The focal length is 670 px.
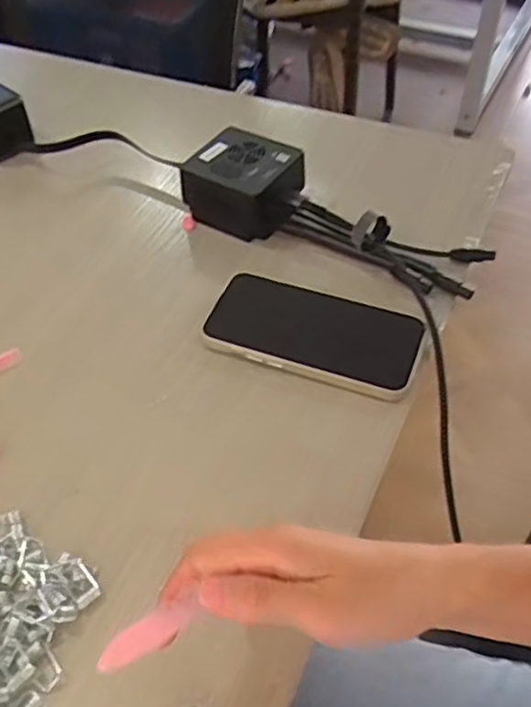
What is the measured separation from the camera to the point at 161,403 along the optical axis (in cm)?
43.6

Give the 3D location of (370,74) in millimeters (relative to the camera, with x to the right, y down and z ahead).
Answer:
(296, -787, 1910)

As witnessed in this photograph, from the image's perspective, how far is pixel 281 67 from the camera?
6.945 ft

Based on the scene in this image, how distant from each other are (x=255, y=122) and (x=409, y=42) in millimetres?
1808

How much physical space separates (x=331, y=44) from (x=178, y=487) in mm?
1711

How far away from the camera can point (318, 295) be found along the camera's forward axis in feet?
1.600

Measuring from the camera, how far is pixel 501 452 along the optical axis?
4.232 feet

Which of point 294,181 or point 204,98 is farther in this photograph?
point 204,98

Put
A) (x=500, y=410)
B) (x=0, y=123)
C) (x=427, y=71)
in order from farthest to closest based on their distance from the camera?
(x=427, y=71) > (x=500, y=410) > (x=0, y=123)

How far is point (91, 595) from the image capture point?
0.350 meters

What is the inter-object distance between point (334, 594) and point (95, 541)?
16.1cm

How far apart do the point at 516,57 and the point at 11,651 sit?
278.6 cm

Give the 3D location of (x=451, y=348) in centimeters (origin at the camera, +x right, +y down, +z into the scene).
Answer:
(38.3, -1.0, 140.9)

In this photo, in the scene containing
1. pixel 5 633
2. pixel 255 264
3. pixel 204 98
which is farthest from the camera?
pixel 204 98

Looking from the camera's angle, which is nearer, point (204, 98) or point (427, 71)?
point (204, 98)

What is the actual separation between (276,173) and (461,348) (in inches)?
38.78

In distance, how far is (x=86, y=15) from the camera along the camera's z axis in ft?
5.147

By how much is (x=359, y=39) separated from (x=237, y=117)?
49.36 inches

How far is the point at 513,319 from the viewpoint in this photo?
1.501 meters

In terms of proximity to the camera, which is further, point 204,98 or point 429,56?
point 429,56

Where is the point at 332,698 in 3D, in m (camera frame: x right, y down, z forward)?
(0.036, 0.188, 0.370)

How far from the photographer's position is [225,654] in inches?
13.03

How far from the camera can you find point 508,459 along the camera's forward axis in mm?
1285
